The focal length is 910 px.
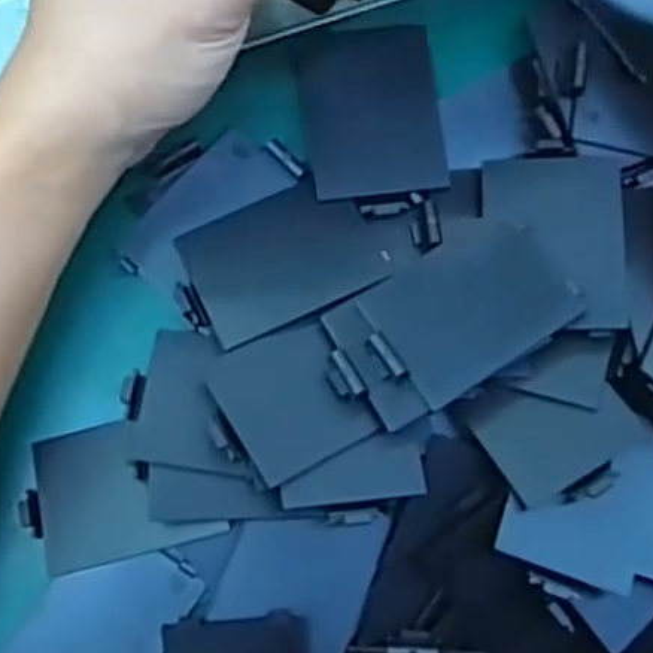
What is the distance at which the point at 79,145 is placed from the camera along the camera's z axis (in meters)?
0.259

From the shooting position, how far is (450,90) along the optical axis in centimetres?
32.6

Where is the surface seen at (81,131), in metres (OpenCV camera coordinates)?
(-0.067, -0.053, 0.256)

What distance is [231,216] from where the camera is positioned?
0.314 meters

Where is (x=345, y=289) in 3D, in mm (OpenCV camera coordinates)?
(6, -12, 301)

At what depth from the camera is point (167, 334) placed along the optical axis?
302mm

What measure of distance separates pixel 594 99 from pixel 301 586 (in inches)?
7.48

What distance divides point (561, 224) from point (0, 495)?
0.674ft

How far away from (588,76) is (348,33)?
0.278ft

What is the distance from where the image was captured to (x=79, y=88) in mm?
250

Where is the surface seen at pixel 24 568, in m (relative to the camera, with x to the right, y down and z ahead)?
(-0.102, 0.081, 0.304)

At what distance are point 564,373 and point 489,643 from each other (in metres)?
0.092

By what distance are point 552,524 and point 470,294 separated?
0.078 meters

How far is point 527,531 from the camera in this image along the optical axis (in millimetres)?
280

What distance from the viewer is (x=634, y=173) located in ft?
1.040

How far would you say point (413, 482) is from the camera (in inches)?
11.17

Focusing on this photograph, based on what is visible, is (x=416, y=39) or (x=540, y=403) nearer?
(x=540, y=403)

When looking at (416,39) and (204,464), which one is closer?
(204,464)

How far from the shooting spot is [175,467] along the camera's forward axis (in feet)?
0.932

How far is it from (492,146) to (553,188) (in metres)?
0.029
